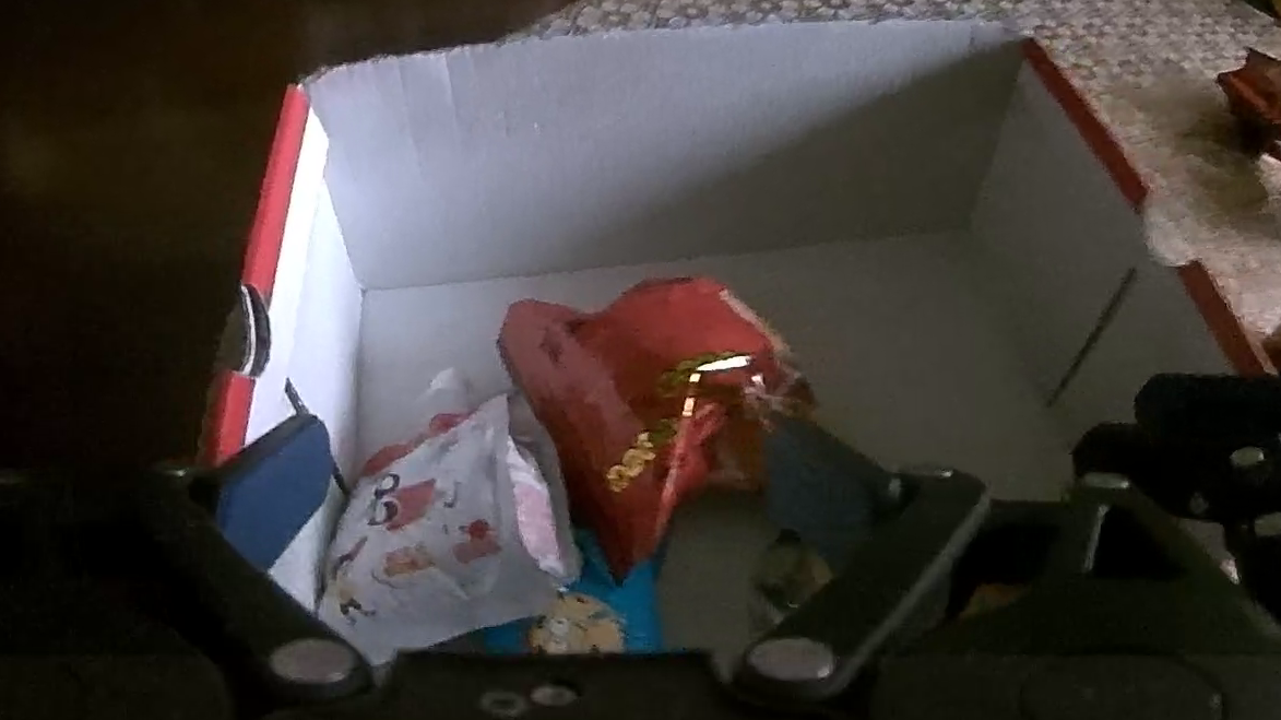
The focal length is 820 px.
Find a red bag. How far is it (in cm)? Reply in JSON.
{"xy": [649, 392], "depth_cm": 23.8}
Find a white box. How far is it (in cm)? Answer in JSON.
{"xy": [910, 196], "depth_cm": 32.6}
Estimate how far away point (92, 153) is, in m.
1.232
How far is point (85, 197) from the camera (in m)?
1.156
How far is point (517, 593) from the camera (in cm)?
20.3
